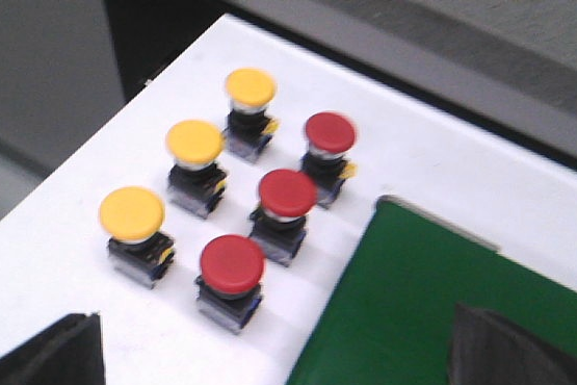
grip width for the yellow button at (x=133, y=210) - 3.7 centimetres.
